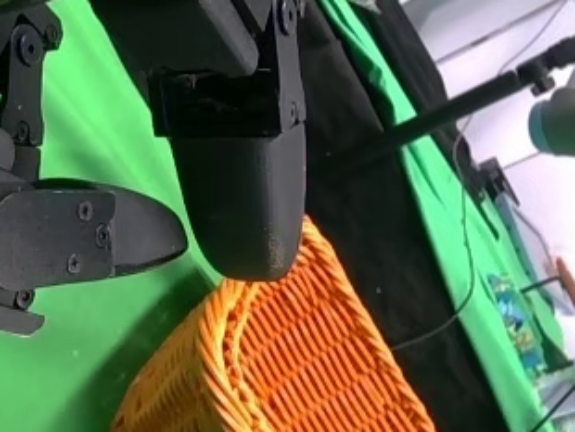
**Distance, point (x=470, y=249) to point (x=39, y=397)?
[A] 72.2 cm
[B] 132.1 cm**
[A]

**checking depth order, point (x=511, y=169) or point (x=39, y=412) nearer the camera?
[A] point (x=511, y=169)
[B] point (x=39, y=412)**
[B]

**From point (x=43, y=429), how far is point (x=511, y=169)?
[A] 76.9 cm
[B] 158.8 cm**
[B]

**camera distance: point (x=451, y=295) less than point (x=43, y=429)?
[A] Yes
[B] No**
[B]

